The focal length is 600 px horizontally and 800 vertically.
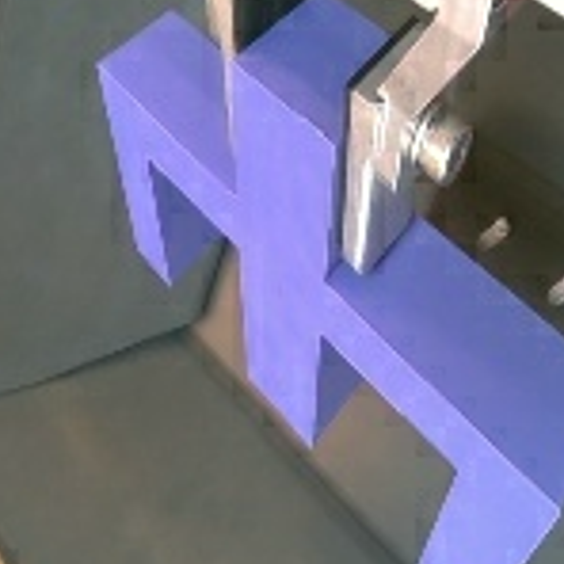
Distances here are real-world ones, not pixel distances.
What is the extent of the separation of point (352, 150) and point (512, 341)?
0.178ft

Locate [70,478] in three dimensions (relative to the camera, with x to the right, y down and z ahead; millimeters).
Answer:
(-175, 122, 487)

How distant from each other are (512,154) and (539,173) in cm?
1.9

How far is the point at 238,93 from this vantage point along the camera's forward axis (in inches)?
5.34

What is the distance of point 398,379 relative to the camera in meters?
0.139

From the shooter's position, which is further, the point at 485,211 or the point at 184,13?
the point at 184,13

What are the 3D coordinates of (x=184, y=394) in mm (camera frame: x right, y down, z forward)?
(-84, 73, 514)

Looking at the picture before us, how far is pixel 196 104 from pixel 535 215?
0.896 ft

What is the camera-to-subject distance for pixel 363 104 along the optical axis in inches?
4.32

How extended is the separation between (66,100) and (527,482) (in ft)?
1.329

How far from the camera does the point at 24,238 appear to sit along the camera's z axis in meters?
0.473

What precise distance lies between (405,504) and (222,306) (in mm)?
197

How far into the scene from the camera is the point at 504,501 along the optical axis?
0.130m

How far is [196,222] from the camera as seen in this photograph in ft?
0.719

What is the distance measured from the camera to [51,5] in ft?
1.362

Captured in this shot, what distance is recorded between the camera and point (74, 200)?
0.472 m

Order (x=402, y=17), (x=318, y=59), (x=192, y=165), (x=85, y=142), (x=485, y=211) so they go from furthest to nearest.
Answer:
(x=85, y=142), (x=402, y=17), (x=485, y=211), (x=192, y=165), (x=318, y=59)

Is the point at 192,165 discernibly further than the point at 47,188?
No

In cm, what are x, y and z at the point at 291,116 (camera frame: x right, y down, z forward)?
(0.2, -2.6, 12.6)

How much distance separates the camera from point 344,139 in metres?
0.122

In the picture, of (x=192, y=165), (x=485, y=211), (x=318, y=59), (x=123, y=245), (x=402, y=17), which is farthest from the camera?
(x=123, y=245)

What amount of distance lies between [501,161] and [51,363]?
0.388m

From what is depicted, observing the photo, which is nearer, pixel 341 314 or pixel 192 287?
pixel 341 314
